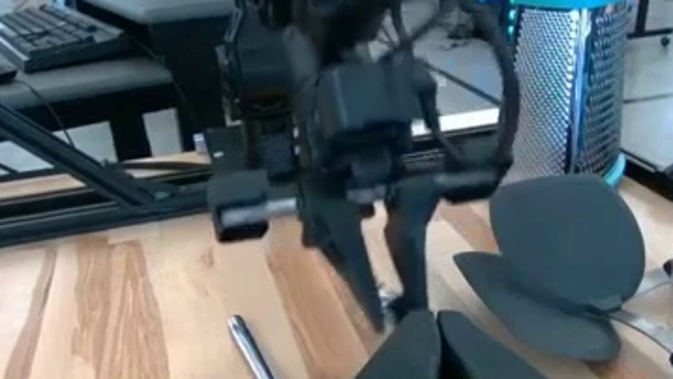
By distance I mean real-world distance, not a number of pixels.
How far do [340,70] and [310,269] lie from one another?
0.799 feet

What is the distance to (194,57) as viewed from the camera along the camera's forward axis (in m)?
0.914

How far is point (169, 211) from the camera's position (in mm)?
617

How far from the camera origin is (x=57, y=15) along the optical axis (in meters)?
1.131

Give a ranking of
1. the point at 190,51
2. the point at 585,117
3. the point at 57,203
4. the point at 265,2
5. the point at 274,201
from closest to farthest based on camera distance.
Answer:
the point at 274,201, the point at 265,2, the point at 585,117, the point at 57,203, the point at 190,51

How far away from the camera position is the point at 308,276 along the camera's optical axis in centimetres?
50.8

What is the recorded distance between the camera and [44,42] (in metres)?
0.950

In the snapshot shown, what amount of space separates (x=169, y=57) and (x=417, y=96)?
670 mm

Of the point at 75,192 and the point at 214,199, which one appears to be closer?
the point at 214,199

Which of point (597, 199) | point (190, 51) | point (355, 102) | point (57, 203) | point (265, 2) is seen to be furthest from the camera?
point (190, 51)

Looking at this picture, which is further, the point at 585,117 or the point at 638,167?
the point at 638,167

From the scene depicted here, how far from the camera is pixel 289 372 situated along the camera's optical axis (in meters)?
0.403

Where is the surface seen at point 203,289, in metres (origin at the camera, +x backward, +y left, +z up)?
(-0.500, 0.107, -0.082)

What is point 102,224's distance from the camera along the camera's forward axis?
0.606 meters

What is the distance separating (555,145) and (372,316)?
0.302 meters

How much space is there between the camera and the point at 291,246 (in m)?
0.556

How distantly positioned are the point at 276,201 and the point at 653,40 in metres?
5.069

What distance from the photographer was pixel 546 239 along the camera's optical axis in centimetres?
42.6

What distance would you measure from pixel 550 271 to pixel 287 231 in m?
0.256

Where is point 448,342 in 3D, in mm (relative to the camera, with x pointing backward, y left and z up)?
(-88, -17, -23)

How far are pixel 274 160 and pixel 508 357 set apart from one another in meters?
0.549

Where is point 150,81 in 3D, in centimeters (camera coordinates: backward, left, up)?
(-89.3, 25.9, 15.0)
